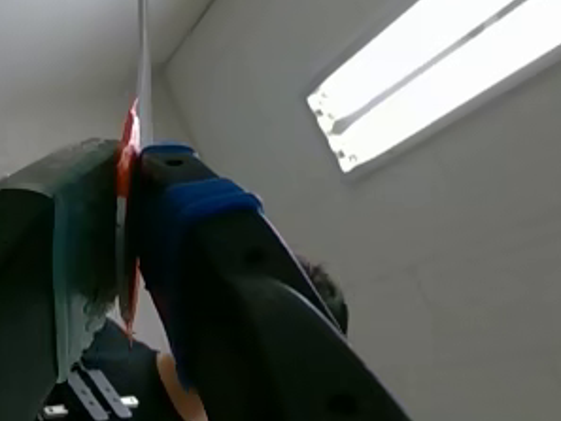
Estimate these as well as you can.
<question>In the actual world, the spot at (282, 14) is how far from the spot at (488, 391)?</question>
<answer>The segment joining the spot at (282, 14) and the spot at (488, 391) has a length of 110cm.</answer>
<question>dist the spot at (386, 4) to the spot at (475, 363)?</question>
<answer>A string stretched from the spot at (386, 4) to the spot at (475, 363) would measure 90cm.</answer>
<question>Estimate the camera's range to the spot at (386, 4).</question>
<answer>The camera sees the spot at (386, 4) at a depth of 169cm.</answer>
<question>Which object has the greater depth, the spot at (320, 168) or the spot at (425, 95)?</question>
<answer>Comparing how far the spot at (320, 168) and the spot at (425, 95) are from the camera, the farther is the spot at (320, 168).</answer>
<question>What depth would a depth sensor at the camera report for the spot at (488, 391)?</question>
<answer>The spot at (488, 391) appears at a camera distance of 190cm.</answer>
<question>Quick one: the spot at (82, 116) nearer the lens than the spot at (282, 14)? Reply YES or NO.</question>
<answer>NO</answer>
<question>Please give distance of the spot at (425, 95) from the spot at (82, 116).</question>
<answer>Between the spot at (425, 95) and the spot at (82, 116), the distance is 130cm.</answer>
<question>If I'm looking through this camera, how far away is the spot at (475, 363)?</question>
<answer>The distance from the camera to the spot at (475, 363) is 190cm.</answer>
